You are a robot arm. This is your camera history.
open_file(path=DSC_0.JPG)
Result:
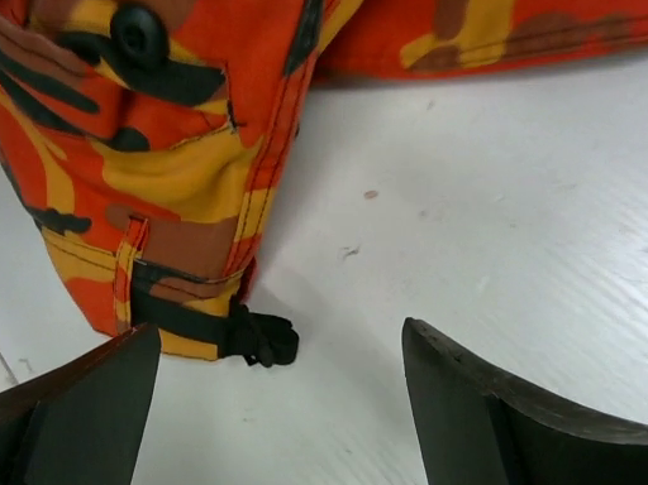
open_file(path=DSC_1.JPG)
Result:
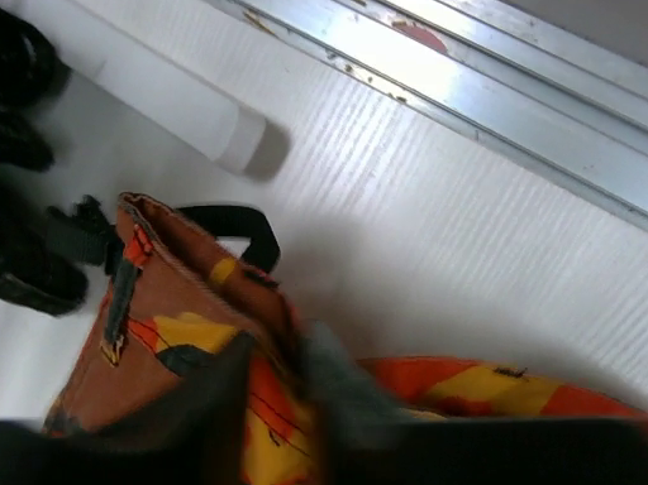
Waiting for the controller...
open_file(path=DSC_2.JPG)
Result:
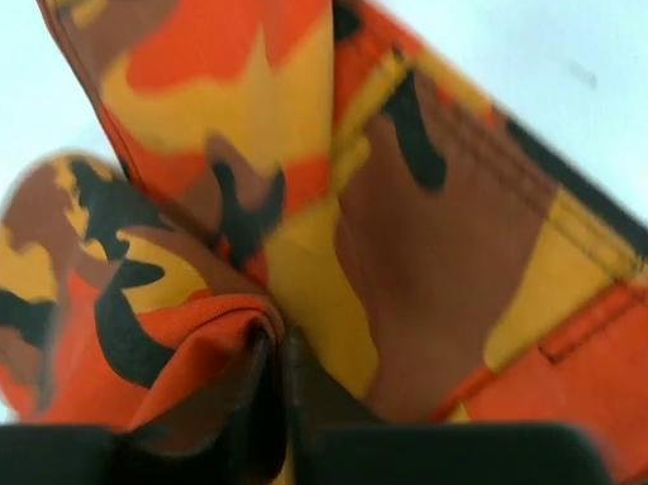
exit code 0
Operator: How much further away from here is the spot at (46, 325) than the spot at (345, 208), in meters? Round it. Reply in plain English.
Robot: From the camera, the spot at (46, 325) is more distant than the spot at (345, 208) by 0.05 m.
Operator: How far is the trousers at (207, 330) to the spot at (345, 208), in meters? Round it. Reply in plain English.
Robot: The distance separating the trousers at (207, 330) and the spot at (345, 208) is roughly 0.07 m.
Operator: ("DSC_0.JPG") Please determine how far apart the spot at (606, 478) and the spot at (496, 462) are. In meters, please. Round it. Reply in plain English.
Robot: Measured in 3D, the distance from the spot at (606, 478) to the spot at (496, 462) is 0.03 m.
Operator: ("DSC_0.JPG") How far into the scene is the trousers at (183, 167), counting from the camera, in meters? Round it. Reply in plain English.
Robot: The z-distance from the camera to the trousers at (183, 167) is 0.17 m.
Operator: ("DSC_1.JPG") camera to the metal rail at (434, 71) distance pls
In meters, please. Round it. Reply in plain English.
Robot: Along the camera's viewing axis, the metal rail at (434, 71) is 0.23 m out.
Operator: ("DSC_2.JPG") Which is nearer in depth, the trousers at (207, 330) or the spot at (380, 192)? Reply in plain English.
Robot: Of the two, the trousers at (207, 330) and the spot at (380, 192), the one nearest the camera is the trousers at (207, 330).
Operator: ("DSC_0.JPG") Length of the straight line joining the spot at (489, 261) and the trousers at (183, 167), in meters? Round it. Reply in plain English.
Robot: The actual distance between the spot at (489, 261) and the trousers at (183, 167) is close to 0.12 m.
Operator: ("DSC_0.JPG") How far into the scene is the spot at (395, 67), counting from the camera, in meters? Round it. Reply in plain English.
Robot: Seen from the camera, the spot at (395, 67) lies at a depth of 0.22 m.
